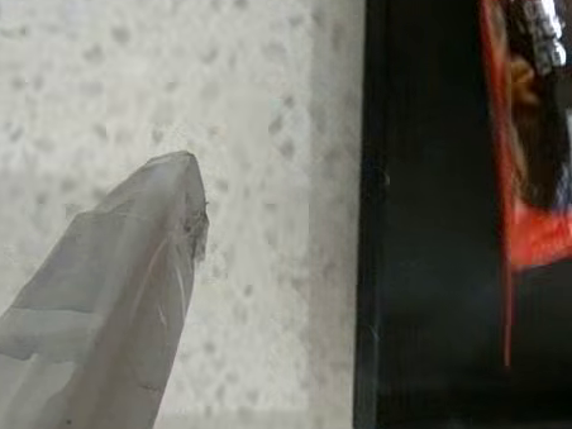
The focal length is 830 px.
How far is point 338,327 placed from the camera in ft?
0.586

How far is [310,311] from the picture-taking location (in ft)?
0.582

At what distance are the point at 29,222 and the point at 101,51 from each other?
37 mm

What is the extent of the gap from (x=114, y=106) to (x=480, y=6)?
0.239 ft

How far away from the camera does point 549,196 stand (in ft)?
0.502

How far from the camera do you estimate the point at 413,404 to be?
0.571ft

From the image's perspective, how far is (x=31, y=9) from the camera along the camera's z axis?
0.161 meters

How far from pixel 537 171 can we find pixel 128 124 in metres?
0.079

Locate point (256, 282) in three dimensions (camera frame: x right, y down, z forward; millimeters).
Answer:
(-6, 14, 176)

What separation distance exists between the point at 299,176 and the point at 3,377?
0.086 meters

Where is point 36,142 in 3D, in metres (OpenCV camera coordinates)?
(-0.047, -0.014, 0.168)

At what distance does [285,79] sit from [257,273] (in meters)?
0.041

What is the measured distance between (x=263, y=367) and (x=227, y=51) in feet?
0.220

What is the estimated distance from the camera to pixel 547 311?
17.3 cm

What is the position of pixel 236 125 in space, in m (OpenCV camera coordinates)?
(-0.009, -0.017, 0.167)

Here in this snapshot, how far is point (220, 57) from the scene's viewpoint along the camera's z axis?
164 mm

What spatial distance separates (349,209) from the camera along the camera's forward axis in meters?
0.172

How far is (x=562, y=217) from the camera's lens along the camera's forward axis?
15.5cm
